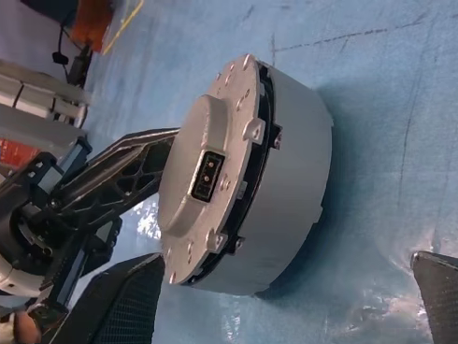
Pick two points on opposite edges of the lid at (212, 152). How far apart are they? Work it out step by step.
Physical size ≈ 8.7 cm
Edge pixels: (172, 283), (243, 56)
Apparent size = √((243 − 172)² + (283 − 56)²) = 238 px
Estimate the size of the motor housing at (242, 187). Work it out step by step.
Physical size ≈ 8.3 cm
Edge pixels: (222, 291), (267, 64)
Apparent size = √((267 − 222)² + (291 − 64)²) = 231 px
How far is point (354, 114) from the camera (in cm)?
13.7
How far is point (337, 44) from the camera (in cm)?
15.5
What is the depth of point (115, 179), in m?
0.160
